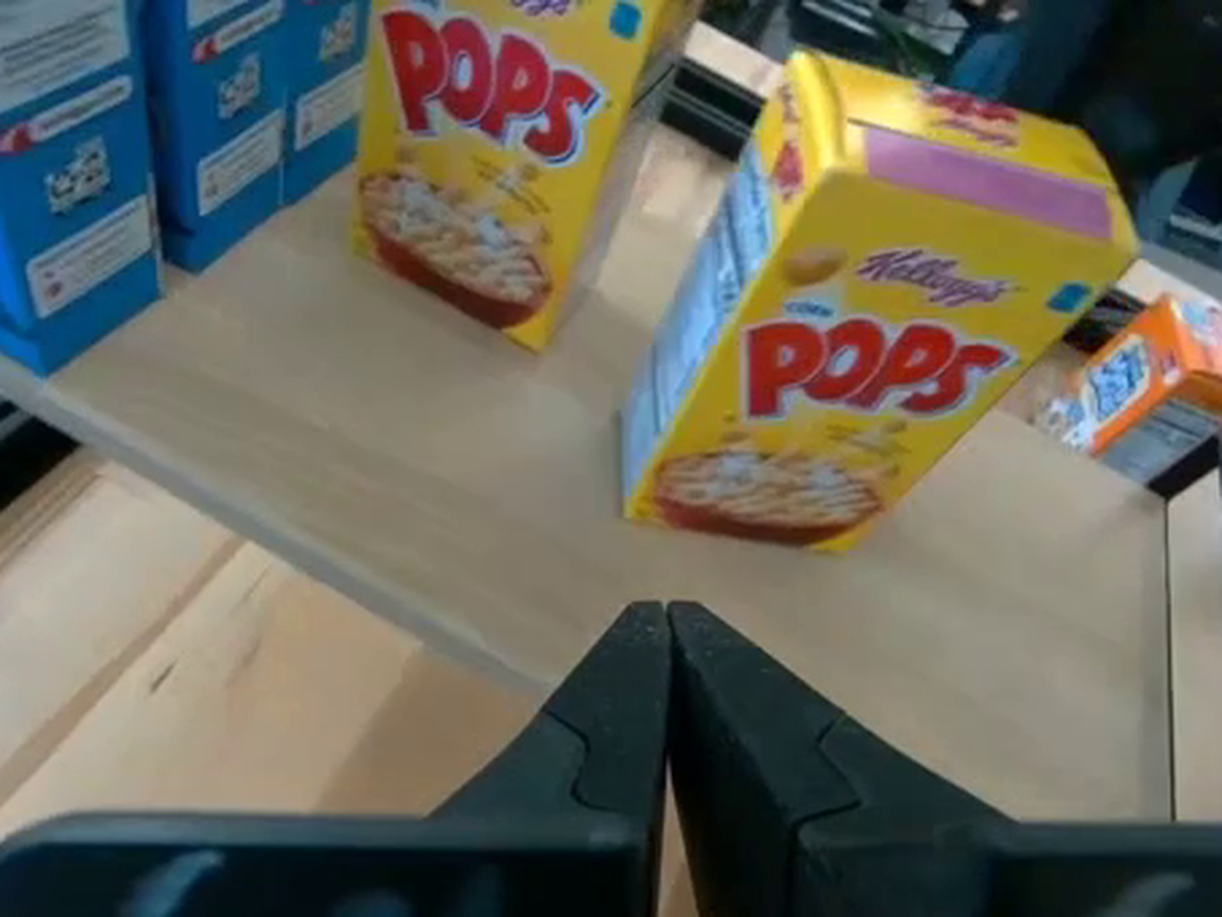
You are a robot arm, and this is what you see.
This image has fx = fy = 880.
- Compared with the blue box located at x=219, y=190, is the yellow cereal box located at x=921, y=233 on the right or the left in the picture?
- Right
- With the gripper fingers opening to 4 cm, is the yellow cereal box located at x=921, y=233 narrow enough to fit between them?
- Nope
